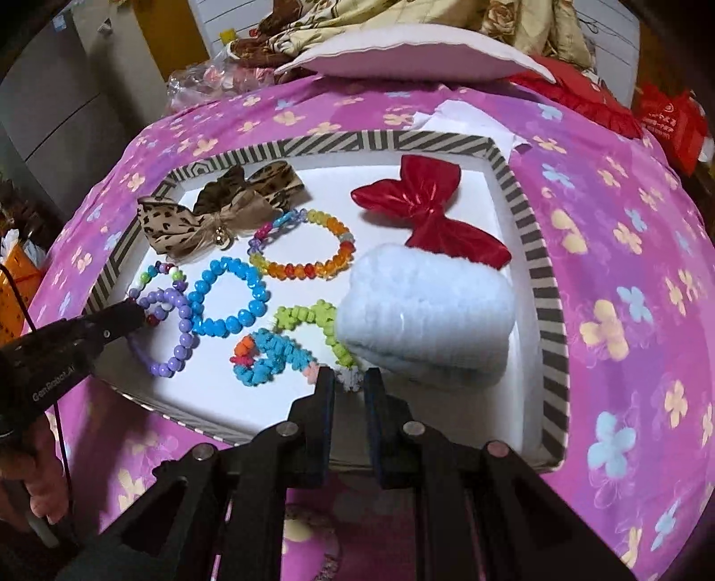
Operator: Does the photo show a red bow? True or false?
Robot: true
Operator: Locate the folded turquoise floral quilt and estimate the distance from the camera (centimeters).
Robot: I can't see the folded turquoise floral quilt here.
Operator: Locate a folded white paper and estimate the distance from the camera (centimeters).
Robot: (464, 116), 23.4 centimetres
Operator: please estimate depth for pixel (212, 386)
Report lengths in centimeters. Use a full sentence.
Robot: Pixel (212, 386) lies at roughly 14.2 centimetres from the camera.
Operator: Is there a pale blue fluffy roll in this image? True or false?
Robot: true
